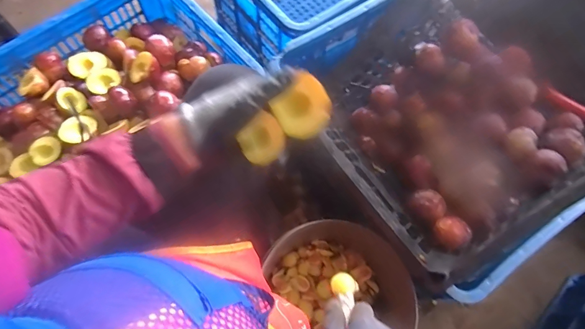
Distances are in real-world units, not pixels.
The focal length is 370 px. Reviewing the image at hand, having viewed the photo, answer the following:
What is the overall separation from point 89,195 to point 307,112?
224 millimetres

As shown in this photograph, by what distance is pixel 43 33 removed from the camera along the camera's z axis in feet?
2.205

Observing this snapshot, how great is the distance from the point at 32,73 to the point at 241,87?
19.78 inches

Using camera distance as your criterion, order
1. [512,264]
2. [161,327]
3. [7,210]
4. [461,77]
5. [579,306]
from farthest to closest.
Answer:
[579,306] > [461,77] > [512,264] > [7,210] > [161,327]

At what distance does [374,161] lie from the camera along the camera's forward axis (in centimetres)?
68.9

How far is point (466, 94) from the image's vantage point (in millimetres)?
648

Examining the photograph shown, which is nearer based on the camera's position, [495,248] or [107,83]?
[495,248]

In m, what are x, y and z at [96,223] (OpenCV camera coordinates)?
(-0.190, 0.058, 0.362)

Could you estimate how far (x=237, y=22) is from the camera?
95.2 cm

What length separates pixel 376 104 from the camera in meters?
0.707

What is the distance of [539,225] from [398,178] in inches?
9.03

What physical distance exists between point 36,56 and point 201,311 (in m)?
0.664

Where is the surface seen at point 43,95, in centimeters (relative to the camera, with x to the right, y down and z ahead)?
(-44.1, -12.1, 66.0)

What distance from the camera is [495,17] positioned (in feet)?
2.312

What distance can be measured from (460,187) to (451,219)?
5.4cm

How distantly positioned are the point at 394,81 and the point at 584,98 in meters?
0.319

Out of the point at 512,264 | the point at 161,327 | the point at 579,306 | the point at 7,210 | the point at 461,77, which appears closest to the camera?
the point at 161,327

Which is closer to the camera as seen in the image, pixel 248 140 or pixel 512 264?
pixel 248 140

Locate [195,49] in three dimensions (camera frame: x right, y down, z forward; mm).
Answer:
(-197, -235, 761)

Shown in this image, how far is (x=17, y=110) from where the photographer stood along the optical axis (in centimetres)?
64.3

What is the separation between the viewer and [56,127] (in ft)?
2.069

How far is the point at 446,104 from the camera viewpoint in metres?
0.659

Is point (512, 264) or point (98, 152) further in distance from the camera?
point (512, 264)
